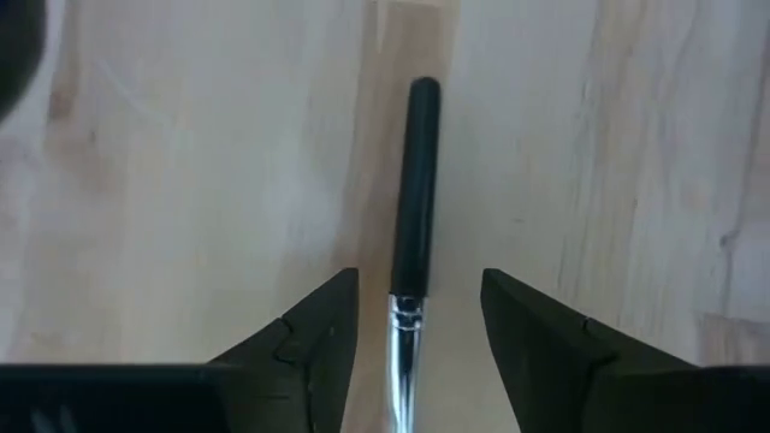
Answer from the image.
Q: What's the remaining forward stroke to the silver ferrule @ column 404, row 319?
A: 8 millimetres.
